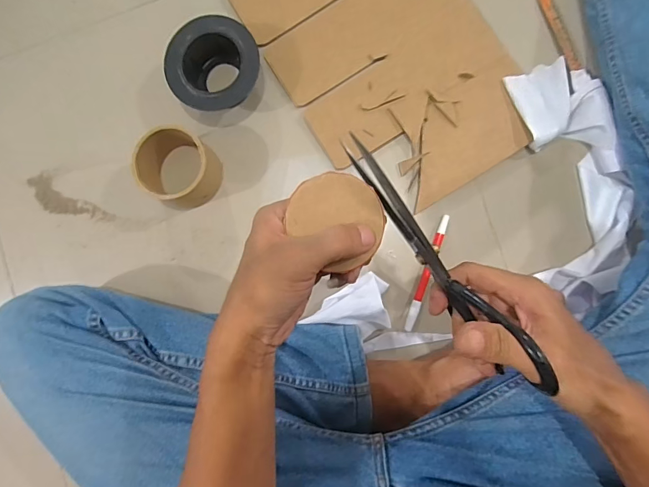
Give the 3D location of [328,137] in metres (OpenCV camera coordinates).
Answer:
(0.004, -0.130, 0.489)

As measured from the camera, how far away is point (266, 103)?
49.8cm

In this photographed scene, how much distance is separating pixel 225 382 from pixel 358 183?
164 mm

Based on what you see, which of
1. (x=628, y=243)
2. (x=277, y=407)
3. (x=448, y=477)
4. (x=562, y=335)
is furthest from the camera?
(x=628, y=243)

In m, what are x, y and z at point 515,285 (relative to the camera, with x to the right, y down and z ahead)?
(0.135, 0.030, 0.290)

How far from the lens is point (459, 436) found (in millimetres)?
364

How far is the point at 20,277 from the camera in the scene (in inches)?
20.24

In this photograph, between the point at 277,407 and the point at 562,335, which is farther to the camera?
the point at 277,407

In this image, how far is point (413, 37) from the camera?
485 millimetres

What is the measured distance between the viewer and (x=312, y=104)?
19.42 inches

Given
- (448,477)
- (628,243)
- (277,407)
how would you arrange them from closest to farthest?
(448,477) < (277,407) < (628,243)

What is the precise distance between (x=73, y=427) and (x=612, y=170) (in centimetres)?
62.7

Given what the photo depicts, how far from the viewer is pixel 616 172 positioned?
0.470 metres

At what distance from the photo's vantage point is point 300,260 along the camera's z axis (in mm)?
254

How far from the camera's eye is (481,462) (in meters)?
0.358

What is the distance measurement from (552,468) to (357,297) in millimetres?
231

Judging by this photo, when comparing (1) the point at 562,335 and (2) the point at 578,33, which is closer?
(1) the point at 562,335

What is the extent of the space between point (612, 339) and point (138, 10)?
641mm

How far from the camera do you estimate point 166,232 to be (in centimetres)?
49.9

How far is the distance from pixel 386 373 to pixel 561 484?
0.569ft

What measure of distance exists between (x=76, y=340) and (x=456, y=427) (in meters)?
0.367

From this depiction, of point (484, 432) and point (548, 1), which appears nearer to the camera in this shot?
point (484, 432)

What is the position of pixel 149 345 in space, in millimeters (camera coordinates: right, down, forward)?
(-177, 103, 400)
